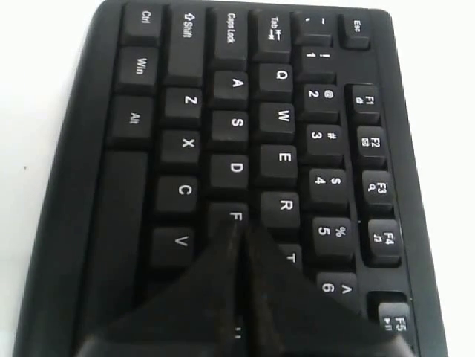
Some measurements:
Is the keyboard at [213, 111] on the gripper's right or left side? left
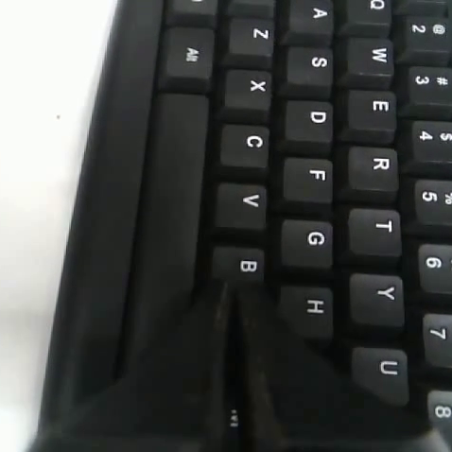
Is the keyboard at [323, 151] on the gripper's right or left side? right
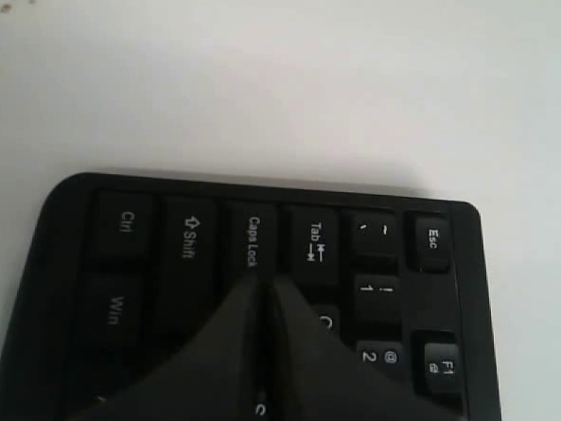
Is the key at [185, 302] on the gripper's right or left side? left
